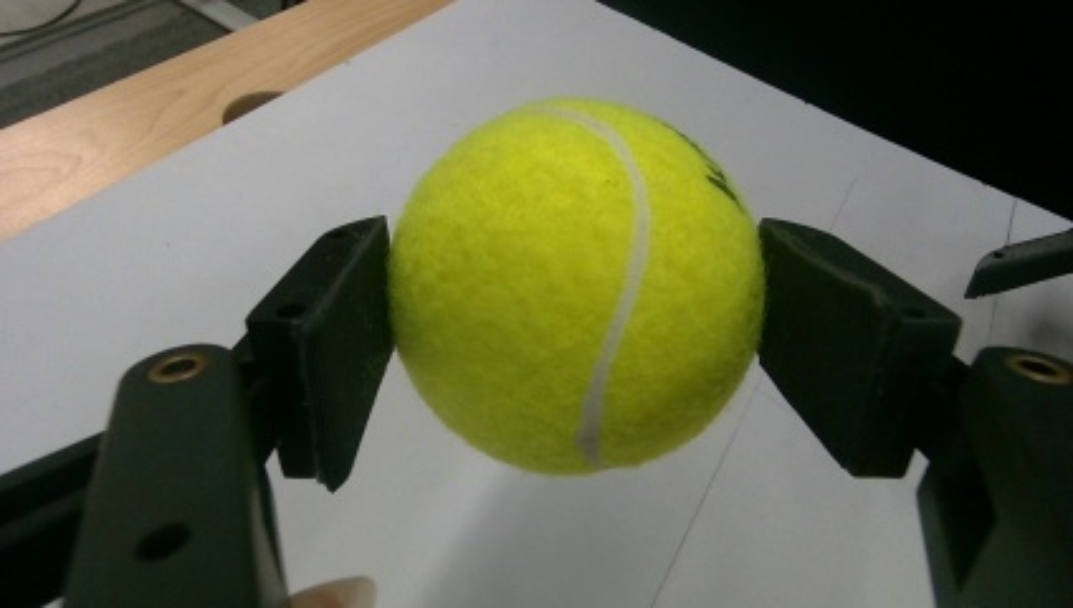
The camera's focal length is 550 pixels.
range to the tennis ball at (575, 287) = 6.6 centimetres
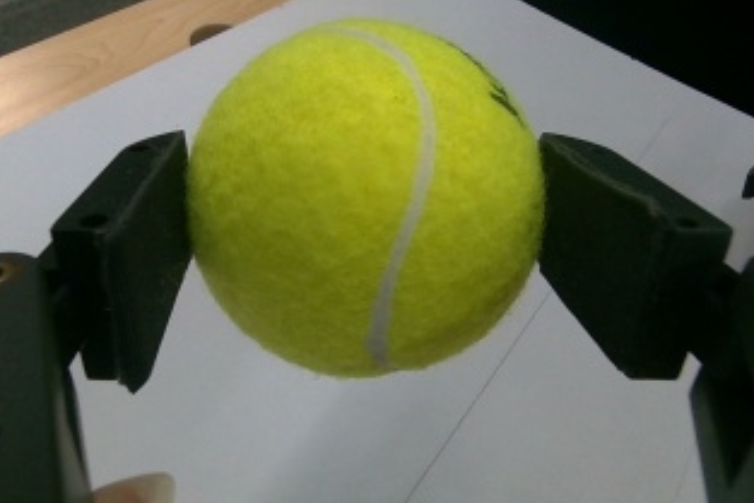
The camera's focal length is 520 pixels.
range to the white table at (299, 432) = 23.1 centimetres
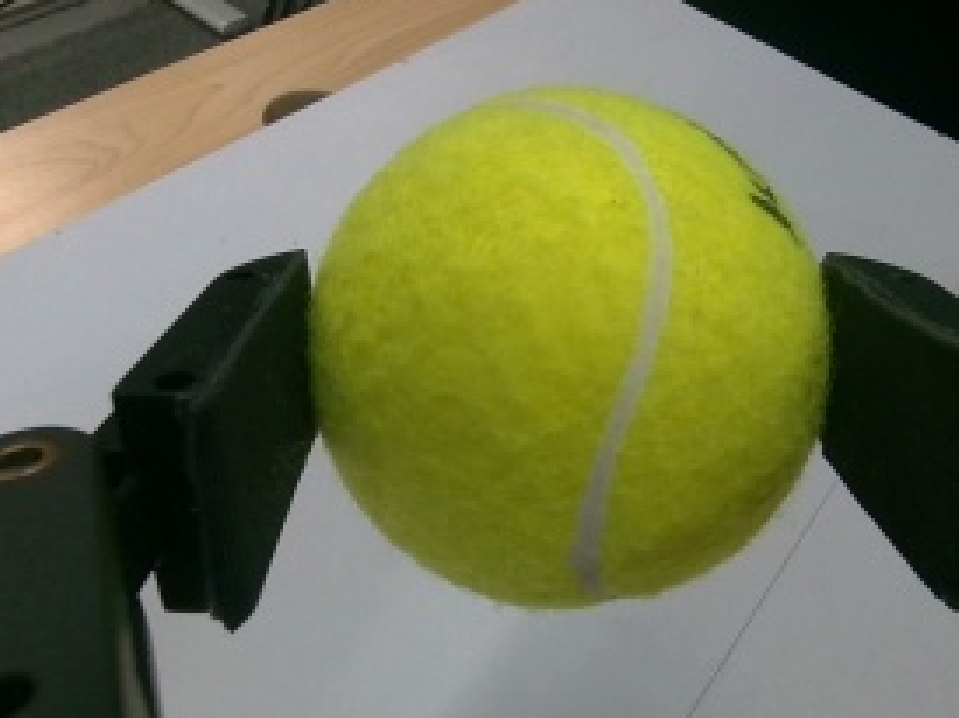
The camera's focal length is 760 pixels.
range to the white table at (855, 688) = 23.8 centimetres
